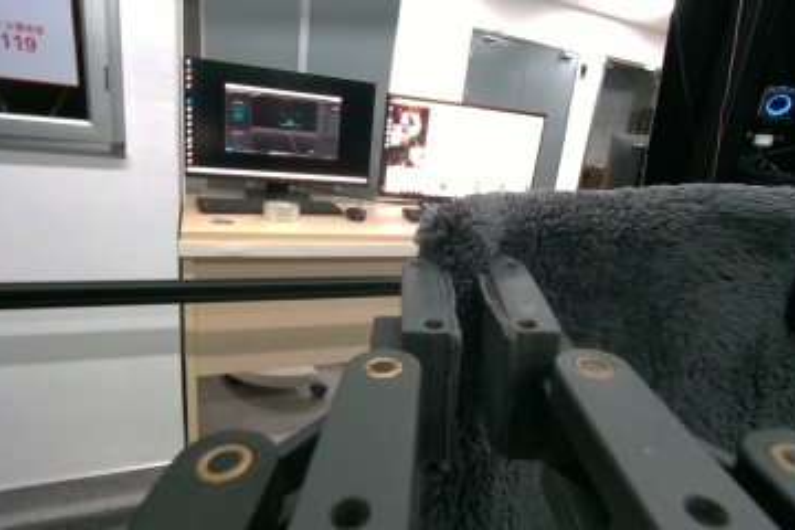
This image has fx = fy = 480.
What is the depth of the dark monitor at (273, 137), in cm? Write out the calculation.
Real span ≈ 35.1 cm
Edge pixels: (268, 181), (282, 72)
Span in the image = √((282 − 268)² + (181 − 72)²) = 110 px
Depth = focal length × real span ÷ span in the image = 480 × 35.1 ÷ 110 = 153.2 cm
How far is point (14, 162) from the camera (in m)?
0.975
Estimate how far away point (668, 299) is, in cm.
14.8
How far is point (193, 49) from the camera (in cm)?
160.1
